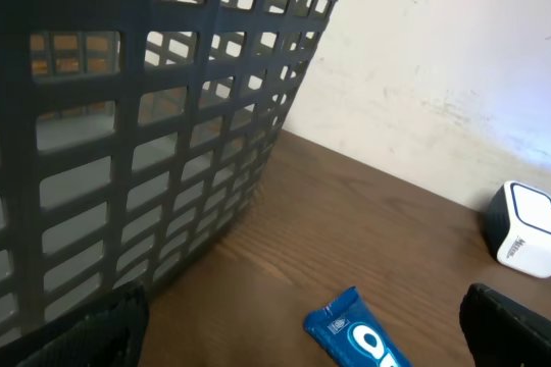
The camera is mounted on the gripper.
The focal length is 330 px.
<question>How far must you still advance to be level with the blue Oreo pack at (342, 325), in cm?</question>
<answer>~12cm</answer>
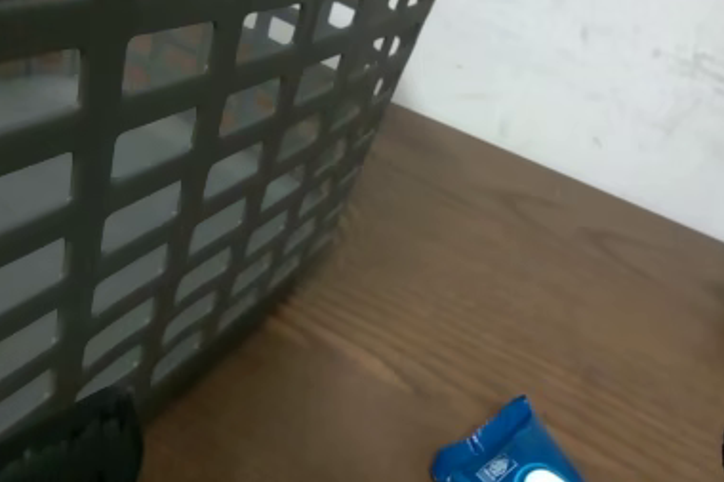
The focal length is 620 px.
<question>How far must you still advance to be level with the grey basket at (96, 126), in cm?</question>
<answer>~5cm</answer>
